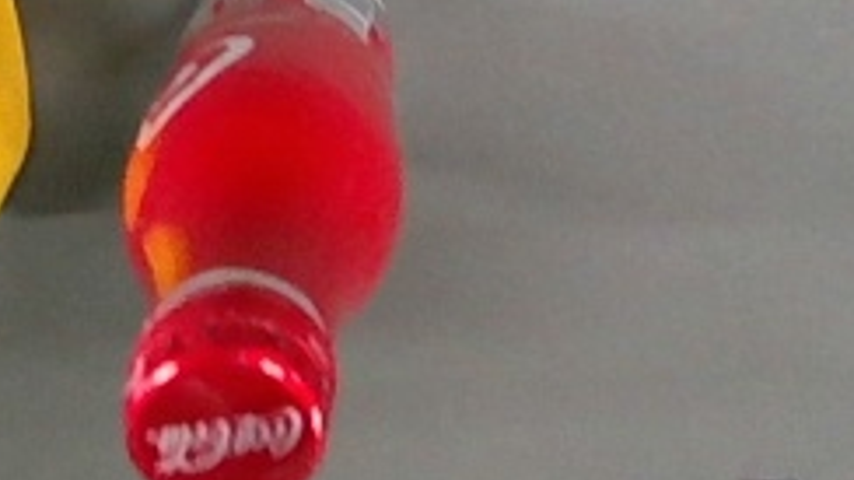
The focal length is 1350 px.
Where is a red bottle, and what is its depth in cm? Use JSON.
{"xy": [264, 169], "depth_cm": 21.6}
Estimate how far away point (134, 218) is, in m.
0.225
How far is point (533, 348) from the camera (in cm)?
37.7
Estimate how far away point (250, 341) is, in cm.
17.6
